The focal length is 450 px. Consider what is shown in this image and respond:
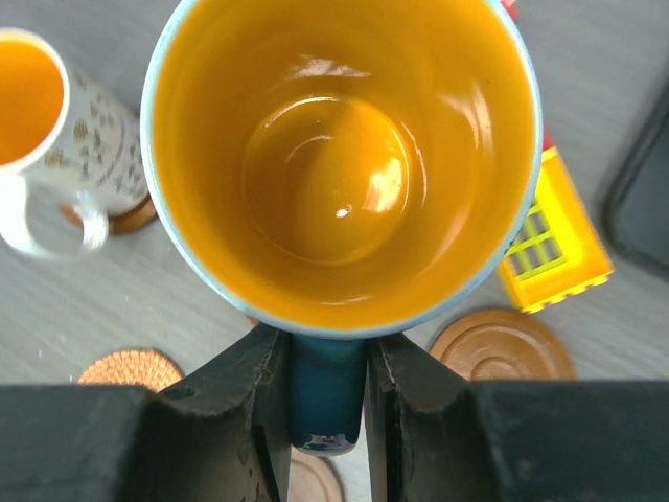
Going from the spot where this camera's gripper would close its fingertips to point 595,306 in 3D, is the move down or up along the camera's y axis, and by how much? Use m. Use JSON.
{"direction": "down", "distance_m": 0.022}

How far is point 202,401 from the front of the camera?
70 millimetres

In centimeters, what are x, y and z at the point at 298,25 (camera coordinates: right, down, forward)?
(-0.9, -5.4, 10.8)

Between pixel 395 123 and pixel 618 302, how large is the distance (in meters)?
0.290

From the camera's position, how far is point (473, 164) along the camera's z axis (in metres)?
0.109

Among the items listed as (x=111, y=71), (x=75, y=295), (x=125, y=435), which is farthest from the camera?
(x=111, y=71)

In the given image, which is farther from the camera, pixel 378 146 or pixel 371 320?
pixel 378 146

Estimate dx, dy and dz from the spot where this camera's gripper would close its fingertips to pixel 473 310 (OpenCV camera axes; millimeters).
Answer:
(107, 25, 193)

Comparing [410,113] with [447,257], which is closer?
[447,257]

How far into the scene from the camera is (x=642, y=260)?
1.096 feet

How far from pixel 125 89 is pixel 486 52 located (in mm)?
384

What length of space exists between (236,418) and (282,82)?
0.094 meters

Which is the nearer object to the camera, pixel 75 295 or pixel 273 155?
pixel 273 155

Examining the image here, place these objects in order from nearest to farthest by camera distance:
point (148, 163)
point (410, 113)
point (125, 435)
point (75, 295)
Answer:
point (125, 435) → point (148, 163) → point (410, 113) → point (75, 295)

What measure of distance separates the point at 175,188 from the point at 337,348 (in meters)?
0.053

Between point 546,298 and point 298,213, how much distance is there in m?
0.240

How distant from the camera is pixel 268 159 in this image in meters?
0.136

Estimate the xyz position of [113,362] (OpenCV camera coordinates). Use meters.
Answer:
(-0.176, 0.089, 0.358)

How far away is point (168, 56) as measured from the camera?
8.8cm

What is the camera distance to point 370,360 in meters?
0.107

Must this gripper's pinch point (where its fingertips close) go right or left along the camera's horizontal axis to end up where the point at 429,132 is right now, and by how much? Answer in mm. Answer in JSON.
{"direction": "right", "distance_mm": 27}

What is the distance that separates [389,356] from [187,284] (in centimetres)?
30.1

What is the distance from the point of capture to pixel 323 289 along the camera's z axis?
0.396 feet

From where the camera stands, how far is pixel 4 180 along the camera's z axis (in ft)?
0.864

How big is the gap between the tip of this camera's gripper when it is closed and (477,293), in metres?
0.225

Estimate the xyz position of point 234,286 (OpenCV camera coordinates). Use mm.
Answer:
(-20, 7, 93)

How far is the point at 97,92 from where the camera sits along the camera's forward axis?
0.946ft
